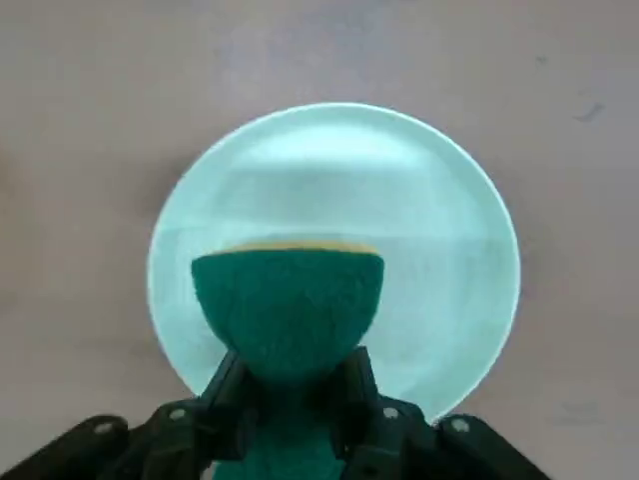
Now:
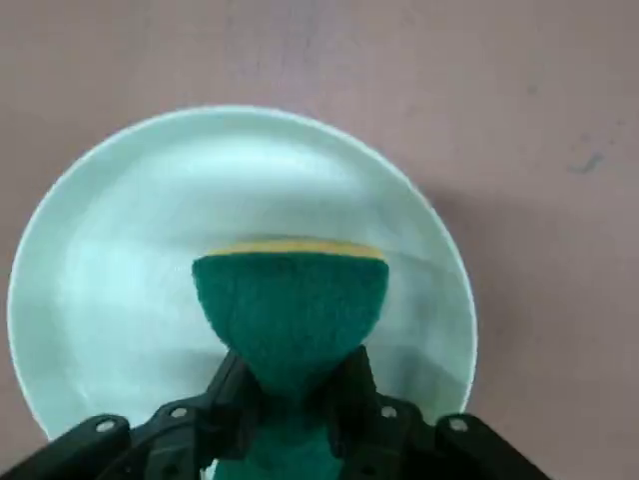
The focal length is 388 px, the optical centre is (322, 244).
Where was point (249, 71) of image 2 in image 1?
[314, 73]
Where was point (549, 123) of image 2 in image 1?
[557, 86]
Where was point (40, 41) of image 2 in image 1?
[140, 70]
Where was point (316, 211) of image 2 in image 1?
[379, 180]
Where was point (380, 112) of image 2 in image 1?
[423, 94]
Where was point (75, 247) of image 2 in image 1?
[189, 235]
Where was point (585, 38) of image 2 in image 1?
[581, 13]
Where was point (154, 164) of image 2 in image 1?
[247, 159]
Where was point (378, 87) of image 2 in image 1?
[420, 74]
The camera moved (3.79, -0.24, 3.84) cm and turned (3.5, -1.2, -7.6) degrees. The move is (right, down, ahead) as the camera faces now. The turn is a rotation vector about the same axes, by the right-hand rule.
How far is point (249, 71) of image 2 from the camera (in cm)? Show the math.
Same point in image 1: (314, 73)
Lens distortion: small
Without the rotation = (314, 73) rotated by (-3.5, 1.2, 7.6) degrees = (343, 101)
Parallax in x = 343 - 249 = 94 px
Pixels from centre = 343 - 322 = 21 px
Depth = (focal length · move right - pixels from centre · move ahead) / parallax = (388 · 3.79 - 21 · 3.84) / 94 = (1470.52 - 80.64) / 94 = 1389.88 / 94 = 14.8 cm
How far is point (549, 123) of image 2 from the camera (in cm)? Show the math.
Same point in image 1: (557, 86)
Lens distortion: small
Without the rotation = (557, 86) rotated by (-3.5, 1.2, 7.6) degrees = (581, 143)
Parallax in x = 581 - 549 = 32 px
Pixels from centre = 581 - 322 = 259 px
Depth = (focal length · move right - pixels from centre · move ahead) / parallax = (388 · 3.79 - 259 · 3.84) / 32 = (1470.52 - 994.56) / 32 = 475.96 / 32 = 14.9 cm
